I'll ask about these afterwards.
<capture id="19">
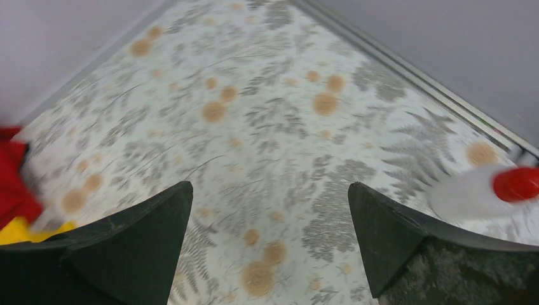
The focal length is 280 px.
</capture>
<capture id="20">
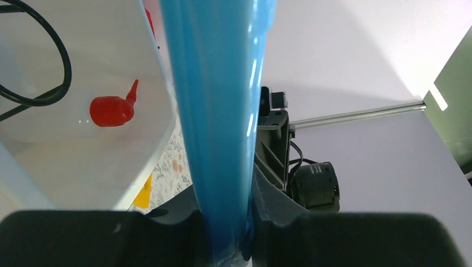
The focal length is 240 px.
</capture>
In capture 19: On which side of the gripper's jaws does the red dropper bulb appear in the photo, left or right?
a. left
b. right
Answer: b. right
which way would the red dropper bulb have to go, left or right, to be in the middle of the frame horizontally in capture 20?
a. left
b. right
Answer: b. right
